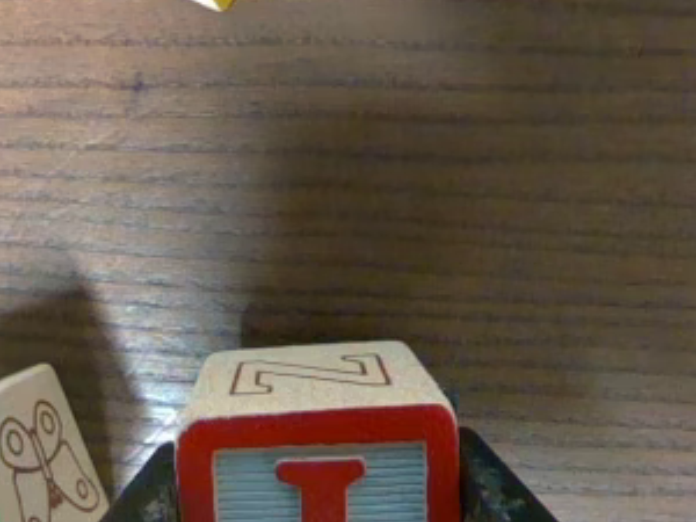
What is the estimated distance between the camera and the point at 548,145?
0.382 feet

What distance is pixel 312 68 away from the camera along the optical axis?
4.57 inches

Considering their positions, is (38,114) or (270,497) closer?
(270,497)

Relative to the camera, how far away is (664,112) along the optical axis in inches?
4.55

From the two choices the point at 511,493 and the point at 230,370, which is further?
the point at 230,370

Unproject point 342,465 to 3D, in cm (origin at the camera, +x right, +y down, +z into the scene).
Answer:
(-0.1, 2.2, 8.1)

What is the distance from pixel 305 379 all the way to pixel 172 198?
0.134 feet

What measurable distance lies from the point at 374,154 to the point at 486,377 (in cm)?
3.9

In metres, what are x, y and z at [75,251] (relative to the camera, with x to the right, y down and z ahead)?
(-0.044, -0.001, 0.119)

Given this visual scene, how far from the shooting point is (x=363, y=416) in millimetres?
82

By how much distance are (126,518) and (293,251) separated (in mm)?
54

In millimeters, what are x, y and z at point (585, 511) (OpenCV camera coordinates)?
(37, 39, 120)

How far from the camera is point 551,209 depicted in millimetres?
117

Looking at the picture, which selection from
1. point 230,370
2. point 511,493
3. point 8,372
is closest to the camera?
point 511,493

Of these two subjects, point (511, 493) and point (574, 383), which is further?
point (574, 383)

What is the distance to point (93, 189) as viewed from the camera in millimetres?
118

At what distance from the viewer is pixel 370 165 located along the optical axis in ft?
0.384

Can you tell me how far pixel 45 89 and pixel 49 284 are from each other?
0.031 metres

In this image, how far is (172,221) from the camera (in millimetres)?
118

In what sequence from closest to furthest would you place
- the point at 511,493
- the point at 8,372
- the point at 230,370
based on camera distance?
1. the point at 511,493
2. the point at 230,370
3. the point at 8,372

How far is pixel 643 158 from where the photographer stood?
11.6 centimetres

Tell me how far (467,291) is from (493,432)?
0.022 metres

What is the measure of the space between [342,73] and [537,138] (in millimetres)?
31
